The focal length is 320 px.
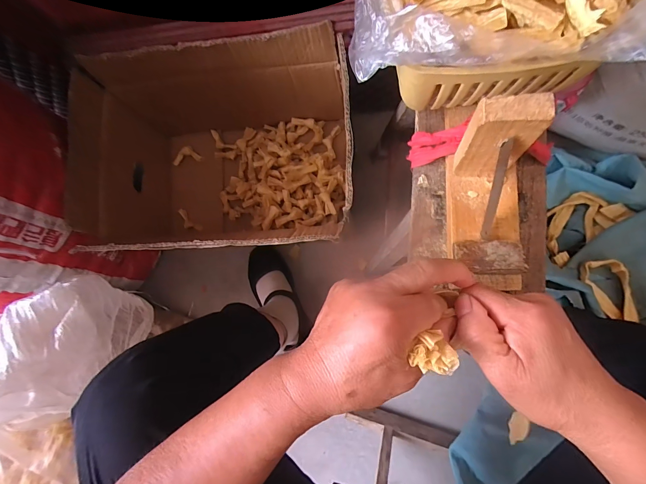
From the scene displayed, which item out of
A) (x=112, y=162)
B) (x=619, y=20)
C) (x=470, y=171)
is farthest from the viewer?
(x=112, y=162)

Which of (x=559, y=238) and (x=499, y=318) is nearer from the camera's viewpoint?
(x=499, y=318)

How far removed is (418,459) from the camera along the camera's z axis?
2.025ft

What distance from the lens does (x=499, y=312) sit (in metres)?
0.21

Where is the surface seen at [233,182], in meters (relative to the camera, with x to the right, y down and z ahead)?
(-0.191, -0.127, 0.682)

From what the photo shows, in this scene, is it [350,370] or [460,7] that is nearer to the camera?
[350,370]

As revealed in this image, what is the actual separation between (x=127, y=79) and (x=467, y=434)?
0.84m

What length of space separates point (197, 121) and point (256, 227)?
284 millimetres

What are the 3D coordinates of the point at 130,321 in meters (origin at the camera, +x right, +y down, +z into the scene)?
(-0.298, 0.124, 0.496)

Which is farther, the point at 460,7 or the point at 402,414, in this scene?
the point at 402,414

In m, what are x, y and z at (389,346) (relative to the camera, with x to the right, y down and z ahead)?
(0.038, 0.060, 0.182)

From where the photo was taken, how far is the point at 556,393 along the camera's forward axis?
18.7 cm

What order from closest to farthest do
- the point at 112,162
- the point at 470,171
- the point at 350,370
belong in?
the point at 350,370 → the point at 470,171 → the point at 112,162

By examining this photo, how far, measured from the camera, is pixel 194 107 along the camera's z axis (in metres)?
0.67

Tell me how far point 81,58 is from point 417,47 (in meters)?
0.55

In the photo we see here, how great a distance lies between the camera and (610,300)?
0.53 m

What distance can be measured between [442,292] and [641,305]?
0.52m

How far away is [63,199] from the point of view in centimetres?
48.1

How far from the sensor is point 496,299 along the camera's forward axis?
0.701ft

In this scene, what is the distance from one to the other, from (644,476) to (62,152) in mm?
708

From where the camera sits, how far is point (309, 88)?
598mm

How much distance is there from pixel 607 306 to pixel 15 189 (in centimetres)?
89.4

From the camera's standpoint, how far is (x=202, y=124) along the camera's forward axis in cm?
71.5
